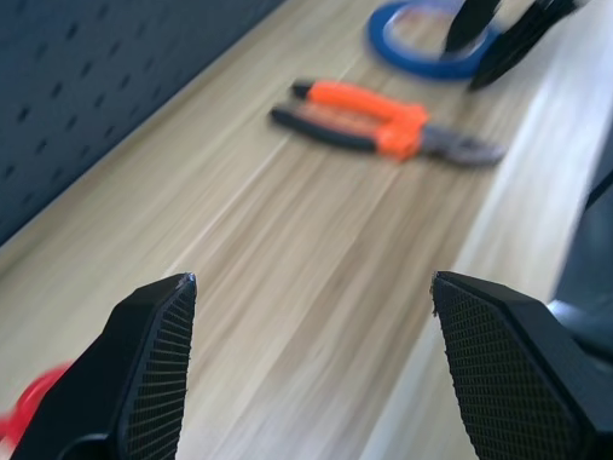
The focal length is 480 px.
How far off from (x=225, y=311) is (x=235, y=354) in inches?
0.96

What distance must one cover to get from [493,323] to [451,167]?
25.5 centimetres

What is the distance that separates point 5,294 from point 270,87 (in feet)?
0.744

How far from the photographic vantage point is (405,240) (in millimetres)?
284

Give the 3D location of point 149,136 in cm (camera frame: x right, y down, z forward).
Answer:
(-10.8, -6.5, 32.4)

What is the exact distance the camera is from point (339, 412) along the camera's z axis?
0.742ft

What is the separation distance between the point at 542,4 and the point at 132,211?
1.016 feet

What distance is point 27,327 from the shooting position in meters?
0.242

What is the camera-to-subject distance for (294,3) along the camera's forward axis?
432 mm

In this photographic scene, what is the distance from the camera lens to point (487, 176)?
1.040 feet

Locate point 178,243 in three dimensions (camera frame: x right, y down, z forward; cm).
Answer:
(-7.5, 0.8, 27.7)

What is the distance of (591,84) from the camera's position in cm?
37.7

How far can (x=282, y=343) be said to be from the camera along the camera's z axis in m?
0.245

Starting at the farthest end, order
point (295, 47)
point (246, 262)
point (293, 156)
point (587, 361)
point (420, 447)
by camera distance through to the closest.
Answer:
point (295, 47), point (293, 156), point (246, 262), point (420, 447), point (587, 361)

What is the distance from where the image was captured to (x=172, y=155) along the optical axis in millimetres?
316

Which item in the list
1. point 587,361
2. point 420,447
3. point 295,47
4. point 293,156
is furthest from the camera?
point 295,47

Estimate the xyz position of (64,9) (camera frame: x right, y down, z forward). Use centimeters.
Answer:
(-12.2, -11.2, 23.5)

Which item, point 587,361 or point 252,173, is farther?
point 252,173

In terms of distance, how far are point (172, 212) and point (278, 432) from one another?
0.144 metres

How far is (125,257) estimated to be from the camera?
26.9 centimetres

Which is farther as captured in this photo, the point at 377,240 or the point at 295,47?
the point at 295,47

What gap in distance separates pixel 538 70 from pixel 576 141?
0.254 feet

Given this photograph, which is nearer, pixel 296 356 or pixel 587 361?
pixel 587 361
